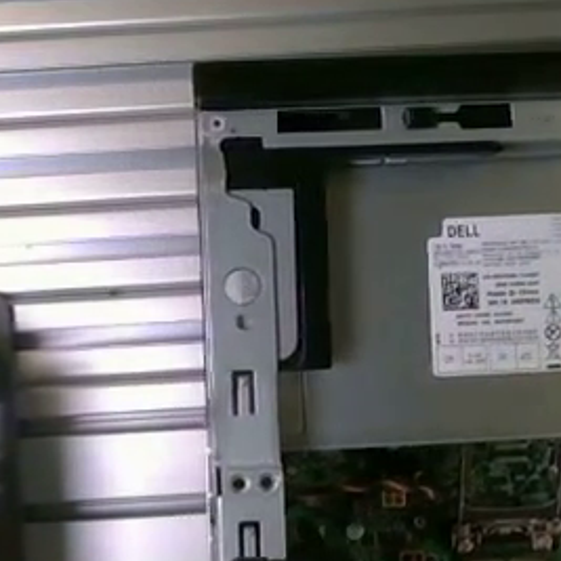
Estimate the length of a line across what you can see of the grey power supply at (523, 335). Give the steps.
Real span ≈ 7.5 cm
Endpoints: (514, 157), (528, 434)
Span in pixels = √((528 − 514)² + (434 − 157)²) = 277 px
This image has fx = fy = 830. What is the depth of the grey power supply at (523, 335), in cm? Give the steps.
Depth = focal length × real span ÷ span in pixels = 830 × 7.5 ÷ 277 = 22.5 cm
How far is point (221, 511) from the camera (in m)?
0.21
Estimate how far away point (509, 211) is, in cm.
22.3
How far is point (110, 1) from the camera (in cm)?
37.3
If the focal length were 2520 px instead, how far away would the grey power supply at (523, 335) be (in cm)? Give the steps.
Depth = focal length × real span ÷ span in pixels = 2520 × 7.5 ÷ 277 = 68.2 cm
